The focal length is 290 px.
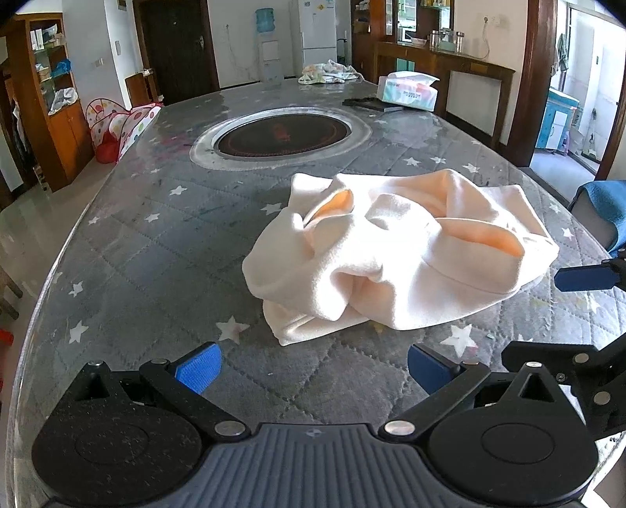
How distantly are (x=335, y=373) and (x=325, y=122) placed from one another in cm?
47.6

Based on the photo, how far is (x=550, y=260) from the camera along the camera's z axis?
0.207 metres

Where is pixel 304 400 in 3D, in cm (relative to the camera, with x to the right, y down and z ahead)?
(-0.6, 7.7, 16.5)

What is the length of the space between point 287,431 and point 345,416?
112 mm

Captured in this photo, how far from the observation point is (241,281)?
232 mm

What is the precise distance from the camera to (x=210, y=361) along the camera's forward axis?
0.129m

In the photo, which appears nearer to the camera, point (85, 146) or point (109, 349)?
point (109, 349)

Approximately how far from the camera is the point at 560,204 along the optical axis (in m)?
0.307

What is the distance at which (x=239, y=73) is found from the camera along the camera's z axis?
134.60 inches

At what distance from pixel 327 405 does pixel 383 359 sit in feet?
0.157

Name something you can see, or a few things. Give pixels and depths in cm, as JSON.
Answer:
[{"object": "grey star-patterned table", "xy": [156, 249], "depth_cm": 26.9}, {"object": "round black cooktop", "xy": [279, 135], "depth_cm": 46.4}, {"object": "tissue box", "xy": [409, 92], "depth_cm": 51.8}]

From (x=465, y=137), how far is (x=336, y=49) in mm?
3878

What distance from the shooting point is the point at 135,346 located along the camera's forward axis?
0.193 m

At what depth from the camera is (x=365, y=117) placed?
0.507m

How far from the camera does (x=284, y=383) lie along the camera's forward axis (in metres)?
0.174

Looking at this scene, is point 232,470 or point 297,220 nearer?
point 232,470

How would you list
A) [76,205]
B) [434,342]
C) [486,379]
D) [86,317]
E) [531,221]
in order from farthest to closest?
[76,205] → [531,221] → [86,317] → [434,342] → [486,379]

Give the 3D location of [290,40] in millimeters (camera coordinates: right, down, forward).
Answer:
(-357, -3320, 3129)
